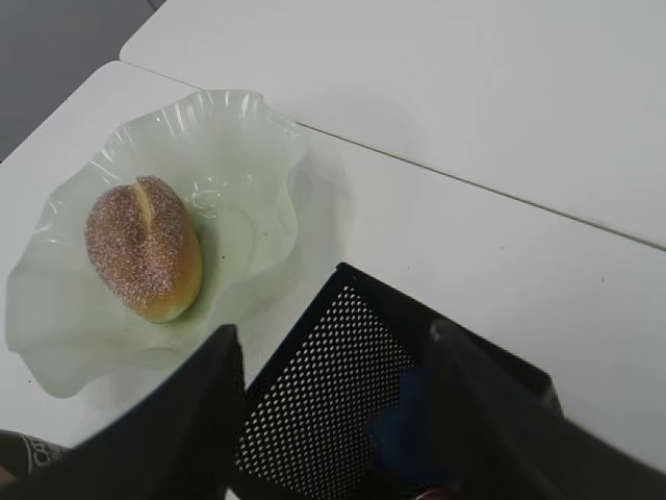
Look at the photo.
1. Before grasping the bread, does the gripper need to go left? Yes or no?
Yes
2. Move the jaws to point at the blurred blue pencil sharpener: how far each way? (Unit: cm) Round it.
You'd go 3 centimetres right and 8 centimetres down.
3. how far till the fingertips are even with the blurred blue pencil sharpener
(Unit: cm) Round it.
6 centimetres more.
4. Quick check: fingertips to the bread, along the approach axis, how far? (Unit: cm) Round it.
Looks like 18 centimetres.
